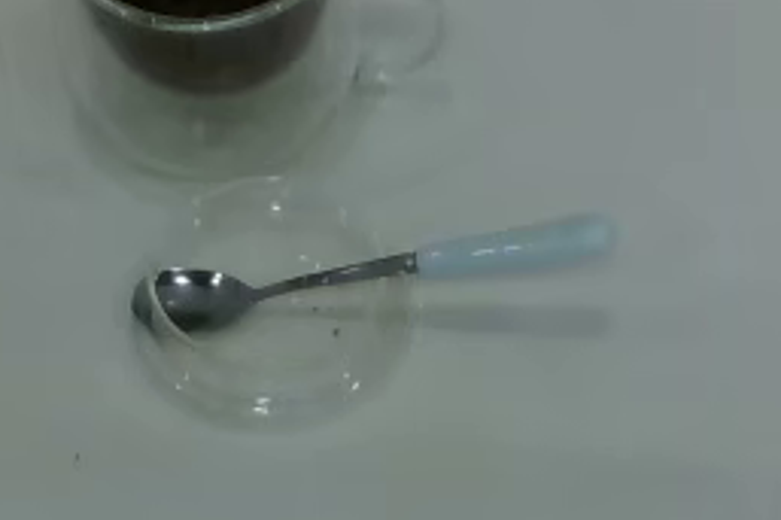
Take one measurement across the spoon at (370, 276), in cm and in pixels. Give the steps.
True size ≈ 15.0 cm
Endpoints: (132, 307), (608, 246)
Apparent size = √((608 − 132)² + (307 − 246)²) = 480 px
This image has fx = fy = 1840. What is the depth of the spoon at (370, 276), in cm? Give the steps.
Depth = focal length × true size / apparent size = 1840 × 15.0 / 480 = 57.5 cm
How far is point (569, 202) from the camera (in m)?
0.595
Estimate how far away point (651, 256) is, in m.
0.582
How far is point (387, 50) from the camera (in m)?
0.632
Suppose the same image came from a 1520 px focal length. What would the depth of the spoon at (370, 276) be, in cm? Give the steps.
Depth = focal length × true size / apparent size = 1520 × 15.0 / 480 = 47.5 cm
